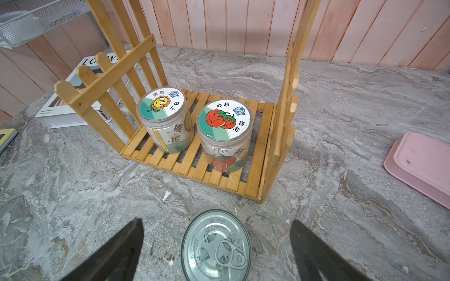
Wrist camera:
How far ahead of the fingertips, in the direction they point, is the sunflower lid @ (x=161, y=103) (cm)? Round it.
Roughly 20 cm ahead of the tips.
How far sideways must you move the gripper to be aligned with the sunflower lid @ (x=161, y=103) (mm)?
Roughly 93 mm to the left for the sunflower lid @ (x=161, y=103).
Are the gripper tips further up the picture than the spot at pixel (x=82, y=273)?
Yes.
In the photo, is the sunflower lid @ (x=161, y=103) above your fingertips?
Yes.
